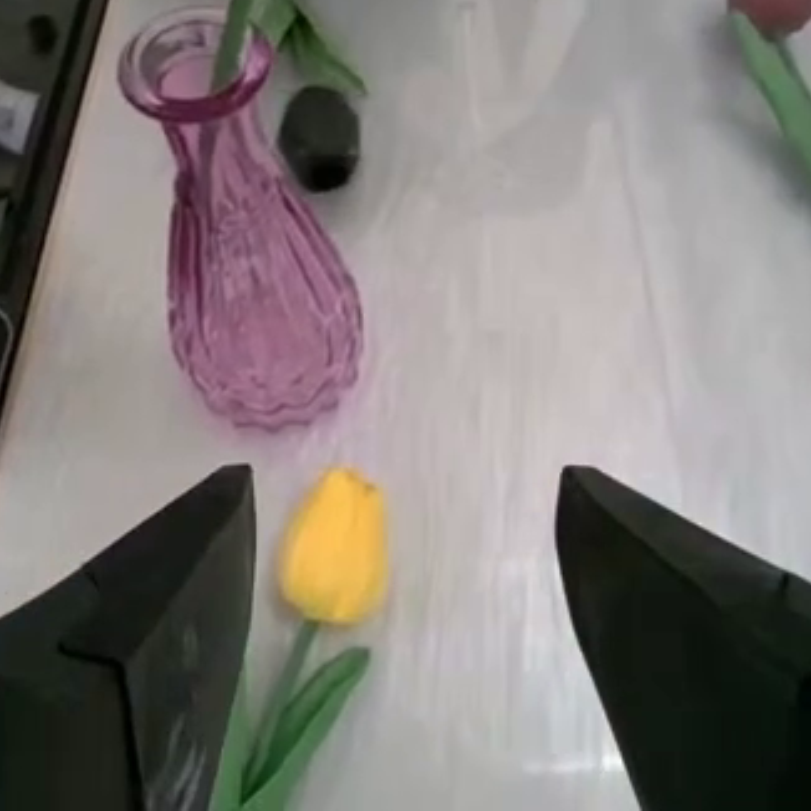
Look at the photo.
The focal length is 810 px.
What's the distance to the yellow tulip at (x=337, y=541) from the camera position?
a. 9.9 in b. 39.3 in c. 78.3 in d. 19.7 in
a
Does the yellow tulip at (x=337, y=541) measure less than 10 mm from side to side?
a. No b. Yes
a
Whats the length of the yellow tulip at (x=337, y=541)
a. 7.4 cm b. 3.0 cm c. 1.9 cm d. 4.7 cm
d
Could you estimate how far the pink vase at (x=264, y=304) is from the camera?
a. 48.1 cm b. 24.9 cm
b
